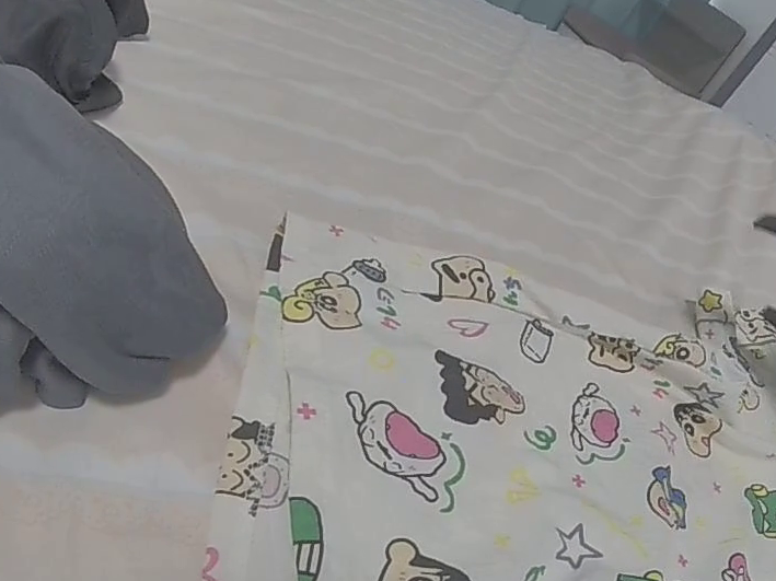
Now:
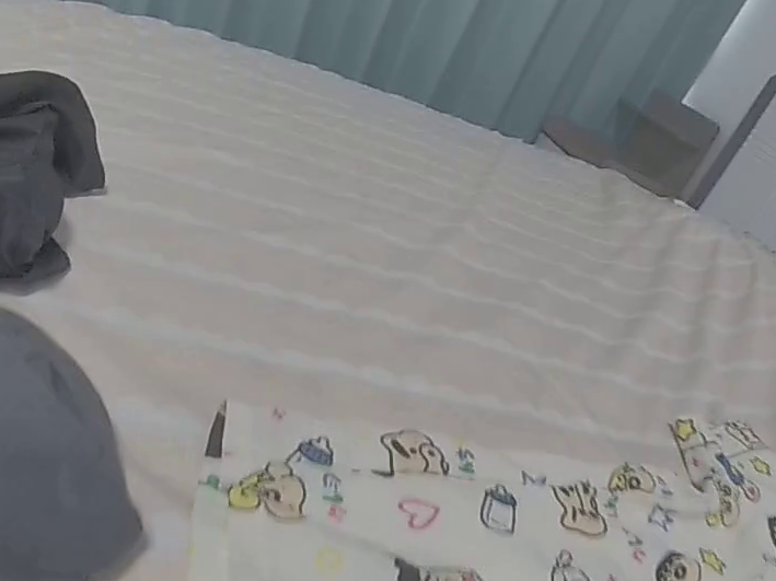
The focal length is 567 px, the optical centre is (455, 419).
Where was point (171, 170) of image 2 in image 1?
[209, 23]
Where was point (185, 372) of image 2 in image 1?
[241, 197]
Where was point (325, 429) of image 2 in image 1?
[379, 250]
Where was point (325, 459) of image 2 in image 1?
[378, 276]
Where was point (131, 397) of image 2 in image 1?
[191, 215]
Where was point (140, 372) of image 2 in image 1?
[198, 194]
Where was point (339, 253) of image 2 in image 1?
[378, 107]
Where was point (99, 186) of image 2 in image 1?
[141, 32]
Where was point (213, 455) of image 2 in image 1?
[273, 268]
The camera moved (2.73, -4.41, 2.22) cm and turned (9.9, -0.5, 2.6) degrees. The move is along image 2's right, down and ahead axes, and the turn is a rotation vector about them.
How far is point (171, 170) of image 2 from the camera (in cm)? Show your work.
Same point in image 1: (209, 23)
Lens distortion: too large to triangulate
Estimated depth ≈ 48.1 cm
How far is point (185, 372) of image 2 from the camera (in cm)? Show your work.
Same point in image 1: (241, 197)
Lens distortion: too large to triangulate
Estimated depth ≈ 31.5 cm
